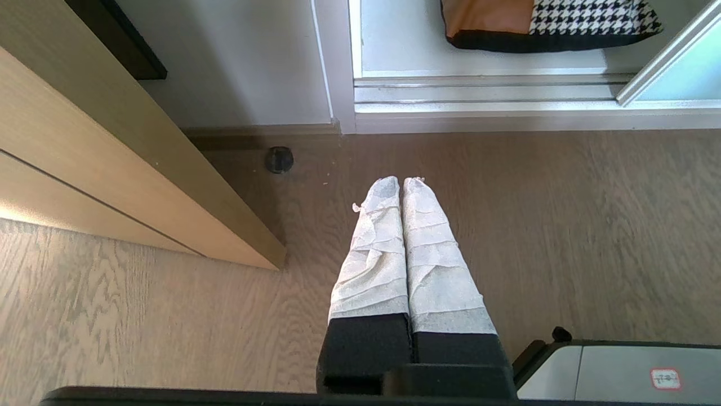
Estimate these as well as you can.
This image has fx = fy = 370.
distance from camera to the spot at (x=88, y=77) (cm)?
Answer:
21.6 cm
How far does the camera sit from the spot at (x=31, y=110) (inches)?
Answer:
8.8 in
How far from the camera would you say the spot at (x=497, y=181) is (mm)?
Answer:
794 mm
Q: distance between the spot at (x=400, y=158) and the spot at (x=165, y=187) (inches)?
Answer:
22.0 in
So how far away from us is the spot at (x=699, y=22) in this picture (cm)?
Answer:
56.9 cm
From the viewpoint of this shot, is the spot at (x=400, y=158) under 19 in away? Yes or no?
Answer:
no
